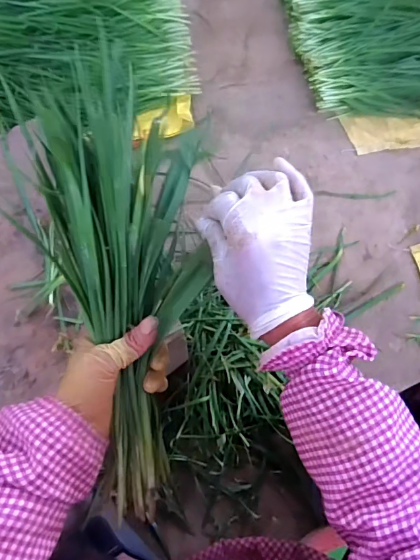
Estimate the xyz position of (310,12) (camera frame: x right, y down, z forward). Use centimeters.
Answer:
(23.8, -62.9, 96.7)

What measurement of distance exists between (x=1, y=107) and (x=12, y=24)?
16.4 cm

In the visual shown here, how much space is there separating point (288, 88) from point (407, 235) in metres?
0.45

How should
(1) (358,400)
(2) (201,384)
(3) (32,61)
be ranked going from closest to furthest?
(1) (358,400)
(2) (201,384)
(3) (32,61)

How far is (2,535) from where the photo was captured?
0.27 metres

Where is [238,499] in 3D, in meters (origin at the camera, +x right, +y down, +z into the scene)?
(0.046, 0.347, 0.635)

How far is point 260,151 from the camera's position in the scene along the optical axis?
896 millimetres

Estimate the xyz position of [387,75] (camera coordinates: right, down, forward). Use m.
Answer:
(0.397, -0.455, 0.905)

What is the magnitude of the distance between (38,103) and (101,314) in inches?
28.16

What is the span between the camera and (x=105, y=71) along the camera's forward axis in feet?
3.00

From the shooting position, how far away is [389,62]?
2.987 feet

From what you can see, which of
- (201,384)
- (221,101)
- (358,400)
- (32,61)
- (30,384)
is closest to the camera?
(358,400)

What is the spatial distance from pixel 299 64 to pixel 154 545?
102.9cm

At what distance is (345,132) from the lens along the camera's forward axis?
912 mm

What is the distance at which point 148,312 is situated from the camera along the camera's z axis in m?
0.36

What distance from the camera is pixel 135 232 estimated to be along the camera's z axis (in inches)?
13.58

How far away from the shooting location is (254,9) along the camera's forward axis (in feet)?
3.43

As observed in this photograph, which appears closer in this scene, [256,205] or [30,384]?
[256,205]

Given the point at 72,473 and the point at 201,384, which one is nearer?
the point at 72,473

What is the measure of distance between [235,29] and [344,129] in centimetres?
38.6

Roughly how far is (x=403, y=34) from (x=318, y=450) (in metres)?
0.99

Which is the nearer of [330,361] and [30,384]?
[330,361]

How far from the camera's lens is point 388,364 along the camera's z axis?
2.424 ft
